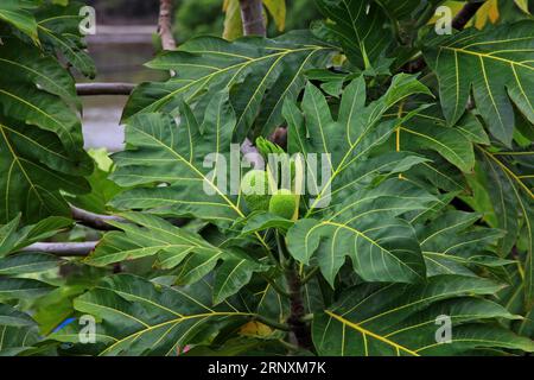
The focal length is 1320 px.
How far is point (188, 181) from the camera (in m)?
2.976
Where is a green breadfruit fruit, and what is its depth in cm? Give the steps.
Pixel: (256, 190)
Opposite edges: (254, 170), (258, 210)
Span in the image = √((258 - 254)² + (210 - 170)²) = 40 px
Physical span ≈ 8.7 cm
Distance from the camera = focal length · physical span / span in the image = 1320 · 8.7 / 40 = 287.1 cm
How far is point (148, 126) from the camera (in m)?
3.034
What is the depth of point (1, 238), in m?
3.036
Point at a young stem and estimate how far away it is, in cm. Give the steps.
Pixel: (298, 309)
Opposite edges: (292, 263), (305, 348)
Span in the image = √((305 - 292)² + (348 - 263)²) = 86 px
Physical span ≈ 19.5 cm
Distance from the camera = focal length · physical span / span in the image = 1320 · 19.5 / 86 = 299.3 cm
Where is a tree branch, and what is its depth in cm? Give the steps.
Pixel: (63, 248)
Opposite edges: (19, 251), (95, 247)
Span in the image = √((95 - 19)² + (251 - 247)²) = 76 px
Physical span ≈ 21.5 cm
Distance from the camera = focal length · physical span / span in the image = 1320 · 21.5 / 76 = 373.4 cm
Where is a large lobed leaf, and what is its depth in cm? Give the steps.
Pixel: (235, 74)
Opposite edges: (133, 93), (325, 62)
Span in the image = √((325 - 133)² + (93 - 62)²) = 194 px
Physical span ≈ 50.4 cm
Distance from the camera = focal length · physical span / span in the image = 1320 · 50.4 / 194 = 342.9 cm
